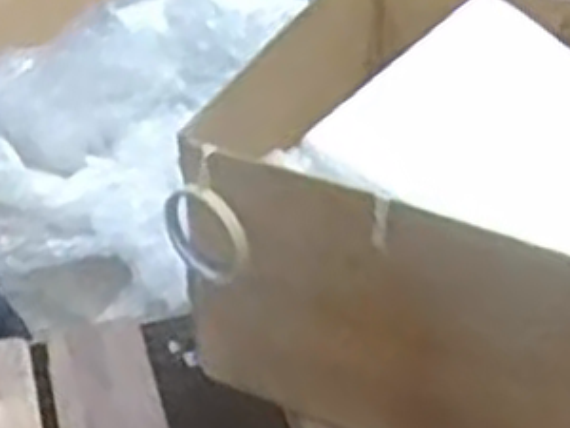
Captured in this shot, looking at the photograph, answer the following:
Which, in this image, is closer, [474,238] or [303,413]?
[474,238]

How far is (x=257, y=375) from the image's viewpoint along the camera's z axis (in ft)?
3.89

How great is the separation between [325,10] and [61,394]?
460 millimetres

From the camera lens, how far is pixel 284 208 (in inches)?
41.86

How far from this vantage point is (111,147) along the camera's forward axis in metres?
2.41

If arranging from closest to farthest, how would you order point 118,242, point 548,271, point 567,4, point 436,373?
point 548,271 < point 436,373 < point 567,4 < point 118,242

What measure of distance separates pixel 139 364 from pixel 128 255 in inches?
39.20

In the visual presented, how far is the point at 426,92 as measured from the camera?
1.31 meters

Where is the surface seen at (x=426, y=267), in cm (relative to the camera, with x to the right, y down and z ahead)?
(11.0, 4.2, 103.0)

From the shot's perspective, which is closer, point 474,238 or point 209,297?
point 474,238

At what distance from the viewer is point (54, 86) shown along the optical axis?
2.48m

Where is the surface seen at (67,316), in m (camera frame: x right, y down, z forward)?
(-0.360, 0.171, 2.253)

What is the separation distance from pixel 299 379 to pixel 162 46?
1462 millimetres

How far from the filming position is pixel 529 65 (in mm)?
1253

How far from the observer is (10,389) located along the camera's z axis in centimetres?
124.5

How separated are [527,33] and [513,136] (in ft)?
0.33

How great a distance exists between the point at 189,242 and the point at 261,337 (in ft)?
0.34

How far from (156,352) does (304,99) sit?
0.30 meters

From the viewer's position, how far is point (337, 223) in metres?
1.05

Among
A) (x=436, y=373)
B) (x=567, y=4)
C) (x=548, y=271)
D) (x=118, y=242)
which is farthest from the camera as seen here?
(x=118, y=242)

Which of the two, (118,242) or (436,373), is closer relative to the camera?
(436,373)

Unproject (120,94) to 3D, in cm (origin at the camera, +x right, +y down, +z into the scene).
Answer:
(-30.1, -22.1, 247.8)

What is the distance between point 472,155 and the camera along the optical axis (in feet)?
4.27
